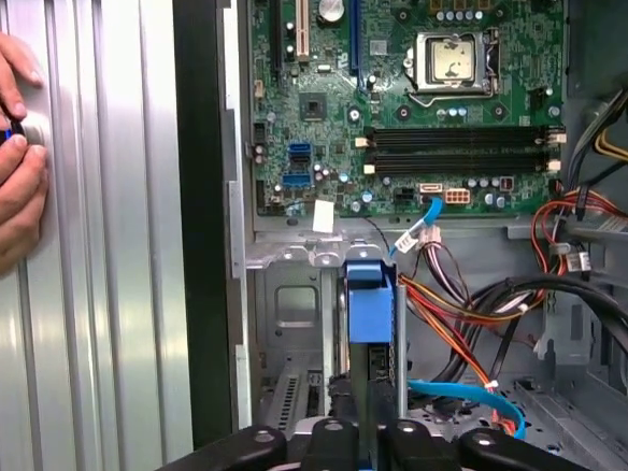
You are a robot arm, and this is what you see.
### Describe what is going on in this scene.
An open desktop computer case is seen from above, with its circuit board, colored wires and cables exposed. A dark gripper reaches in from the bottom near a blue part. At the left, a person's hands rest over a ridged silver metal surface.

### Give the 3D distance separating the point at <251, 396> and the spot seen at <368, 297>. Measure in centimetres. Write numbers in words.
Eight centimetres

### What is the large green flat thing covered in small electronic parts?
It is a computer motherboard.

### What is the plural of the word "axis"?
Axes

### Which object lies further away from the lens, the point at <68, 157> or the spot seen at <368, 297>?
The point at <68, 157>

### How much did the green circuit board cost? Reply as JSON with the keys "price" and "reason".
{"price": null, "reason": "The photo doesn't show what the board cost."}

